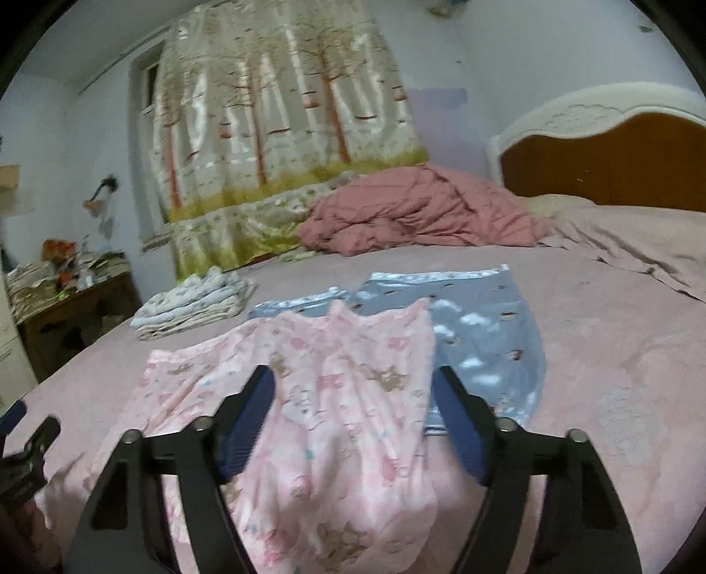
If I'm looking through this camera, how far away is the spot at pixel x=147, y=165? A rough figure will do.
Roughly 1268 mm.

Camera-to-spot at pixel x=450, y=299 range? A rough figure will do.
The camera is 399 mm from the spot at pixel x=450, y=299.

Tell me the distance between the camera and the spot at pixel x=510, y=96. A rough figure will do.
The spot at pixel x=510, y=96 sits about 918 mm away.

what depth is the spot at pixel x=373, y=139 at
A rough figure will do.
Approximately 1208 mm.

